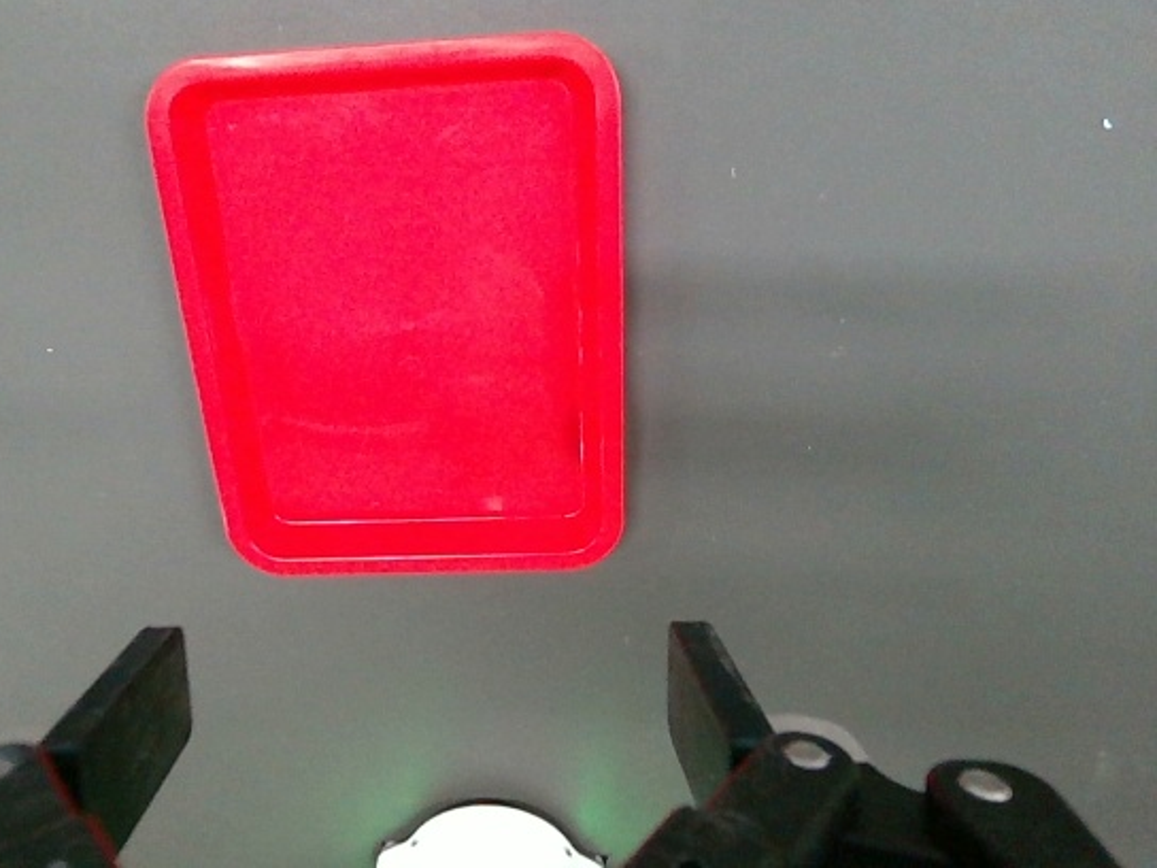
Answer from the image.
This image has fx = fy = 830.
Query: Give me the width of the red tray, please.
Result: 26.8 centimetres.
Query: From the camera, how far is the red tray?
Result: 49.2 centimetres.
